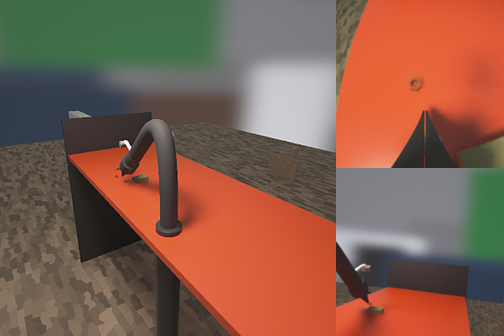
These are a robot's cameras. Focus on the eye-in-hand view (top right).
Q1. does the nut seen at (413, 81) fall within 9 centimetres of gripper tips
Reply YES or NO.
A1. YES

